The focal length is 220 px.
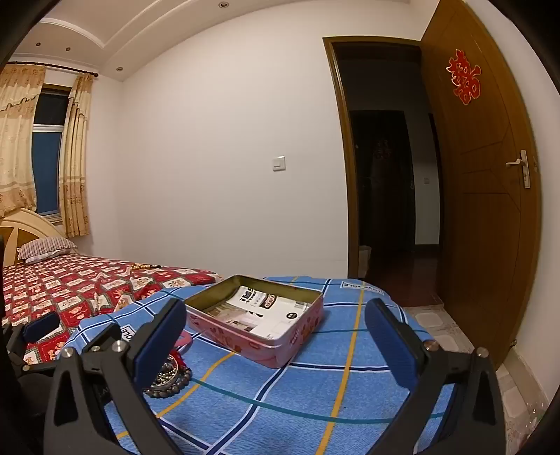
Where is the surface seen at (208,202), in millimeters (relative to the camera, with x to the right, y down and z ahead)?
(-502, -285, 1582)

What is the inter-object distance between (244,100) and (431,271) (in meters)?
2.582

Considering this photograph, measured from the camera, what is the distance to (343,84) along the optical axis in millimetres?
1127

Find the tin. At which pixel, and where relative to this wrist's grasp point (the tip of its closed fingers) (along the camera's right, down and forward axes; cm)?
(259, 322), offset (-2.5, 10.5, 21.6)

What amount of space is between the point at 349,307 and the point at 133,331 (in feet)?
1.273

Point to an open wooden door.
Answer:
(490, 174)

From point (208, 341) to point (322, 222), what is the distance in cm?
118.5

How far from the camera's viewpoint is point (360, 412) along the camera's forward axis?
0.143 m

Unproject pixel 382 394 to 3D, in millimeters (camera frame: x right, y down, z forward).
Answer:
(113, 161, 158)

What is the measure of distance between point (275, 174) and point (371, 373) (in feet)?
4.405

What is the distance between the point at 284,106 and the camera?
1278 millimetres

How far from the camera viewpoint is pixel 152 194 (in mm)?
1747

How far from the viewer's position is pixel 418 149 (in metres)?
2.271

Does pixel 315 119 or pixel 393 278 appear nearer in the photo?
pixel 315 119

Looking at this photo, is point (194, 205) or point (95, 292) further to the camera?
point (194, 205)

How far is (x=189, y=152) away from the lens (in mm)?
1551

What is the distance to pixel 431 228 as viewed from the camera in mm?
2439

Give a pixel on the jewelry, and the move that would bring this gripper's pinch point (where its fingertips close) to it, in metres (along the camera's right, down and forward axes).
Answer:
(171,379), offset (-0.121, 0.129, 0.063)

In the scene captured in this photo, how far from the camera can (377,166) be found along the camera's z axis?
8.210ft

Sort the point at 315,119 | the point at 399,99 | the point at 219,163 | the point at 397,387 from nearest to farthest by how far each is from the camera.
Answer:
the point at 397,387 → the point at 315,119 → the point at 219,163 → the point at 399,99
